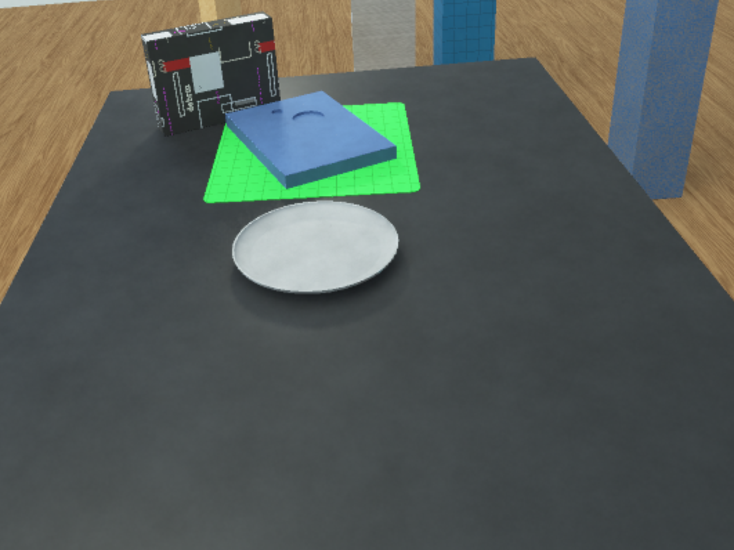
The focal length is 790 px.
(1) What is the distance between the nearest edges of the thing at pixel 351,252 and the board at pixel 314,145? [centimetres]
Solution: around 5.9 cm
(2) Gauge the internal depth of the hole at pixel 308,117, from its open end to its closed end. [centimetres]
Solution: around 0.4 cm
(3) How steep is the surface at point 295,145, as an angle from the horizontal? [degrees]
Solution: around 0 deg
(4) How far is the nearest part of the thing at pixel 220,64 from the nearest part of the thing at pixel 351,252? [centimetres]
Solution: around 28.7 cm
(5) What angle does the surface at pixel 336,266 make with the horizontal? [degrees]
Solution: around 0 deg
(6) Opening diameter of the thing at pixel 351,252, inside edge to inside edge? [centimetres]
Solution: around 16.7 cm
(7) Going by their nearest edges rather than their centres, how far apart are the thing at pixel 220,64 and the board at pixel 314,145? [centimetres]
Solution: around 0.9 cm
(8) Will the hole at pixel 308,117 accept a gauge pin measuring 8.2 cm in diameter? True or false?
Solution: false
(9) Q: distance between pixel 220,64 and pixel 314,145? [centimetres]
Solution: around 19.5 cm
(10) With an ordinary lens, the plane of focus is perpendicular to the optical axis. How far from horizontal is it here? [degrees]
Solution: around 55 deg
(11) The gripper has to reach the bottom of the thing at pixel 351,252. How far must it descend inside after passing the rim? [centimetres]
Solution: around 1.0 cm
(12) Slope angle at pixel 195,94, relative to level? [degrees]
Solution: around 90 deg
